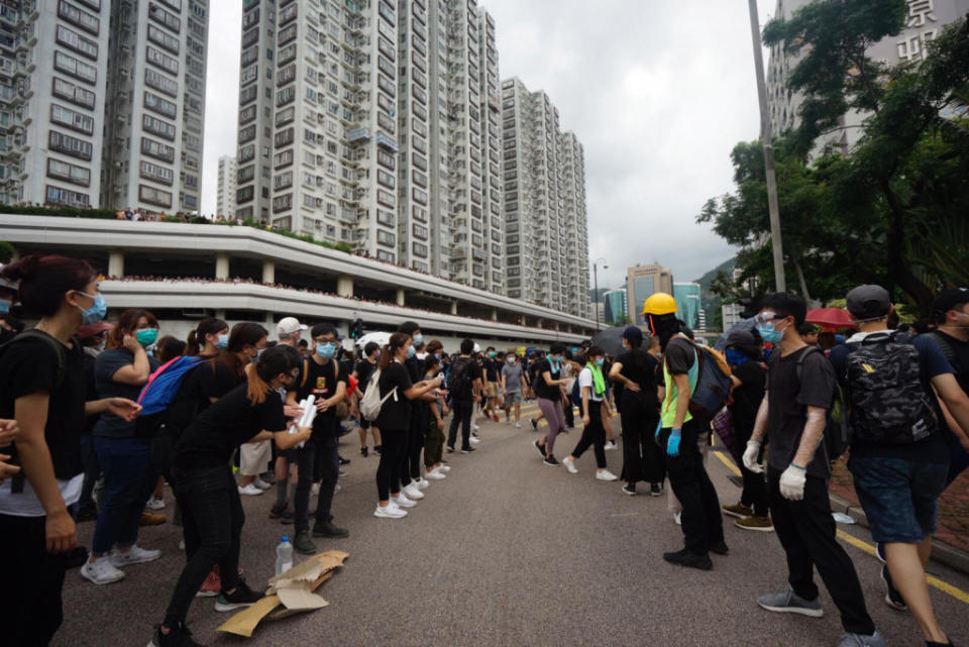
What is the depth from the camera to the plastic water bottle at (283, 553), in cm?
335.0
